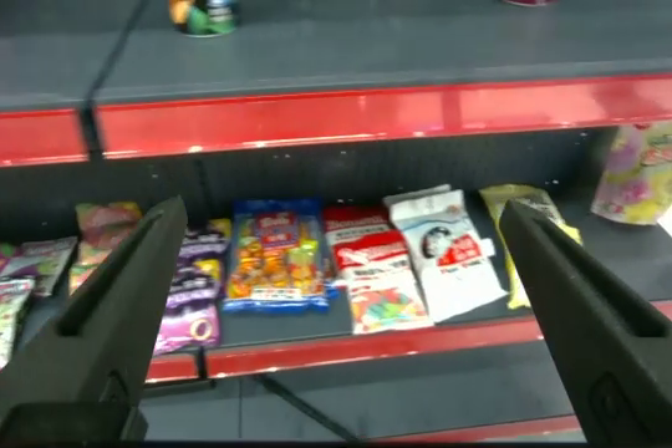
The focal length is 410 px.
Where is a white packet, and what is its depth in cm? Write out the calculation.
Pixel: (449, 253)
Opposite edges: (428, 197), (472, 308)
Apparent span = sqrt((472 - 428)^2 + (308 - 197)^2) = 119 px
Physical span ≈ 20.4 cm
Depth = focal length * physical span / apparent span = 410 * 20.4 / 119 = 70.3 cm
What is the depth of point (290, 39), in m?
0.378
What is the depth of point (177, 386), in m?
0.903
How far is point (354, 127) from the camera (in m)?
0.327
